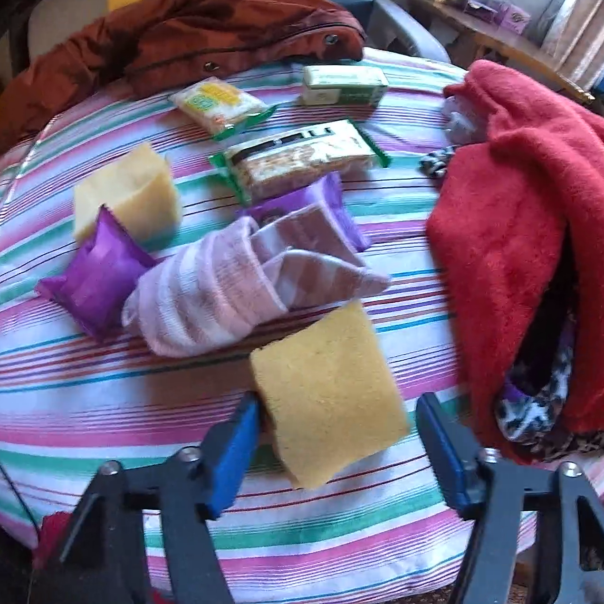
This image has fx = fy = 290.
**Question:** Looking at this photo, is the pink cloth at x=229, y=283 or the striped cloth at x=385, y=504 farther from where the picture was taken?
**Answer:** striped cloth

**Question:** Give your best guess for how wide the yellow sponge at x=327, y=386 is. (Unit: cm)
**Answer:** 5.0

**Question:** Please tell me the depth of the purple packet at x=105, y=270 as seen from the camera. (Unit: cm)
**Answer:** 11.4

